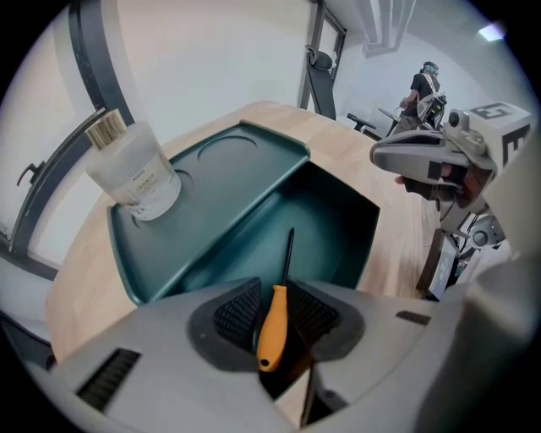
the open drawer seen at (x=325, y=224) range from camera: 17.8 cm
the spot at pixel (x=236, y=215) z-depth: 10.8 cm
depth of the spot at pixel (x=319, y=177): 16.6 cm
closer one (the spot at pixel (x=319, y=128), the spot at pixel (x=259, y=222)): The spot at pixel (x=259, y=222)
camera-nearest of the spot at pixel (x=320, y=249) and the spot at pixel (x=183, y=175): The spot at pixel (x=183, y=175)
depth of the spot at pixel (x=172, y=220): 10.1 cm
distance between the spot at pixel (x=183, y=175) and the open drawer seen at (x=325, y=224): 19.7 cm
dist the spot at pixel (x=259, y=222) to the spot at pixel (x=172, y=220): 10.4 cm
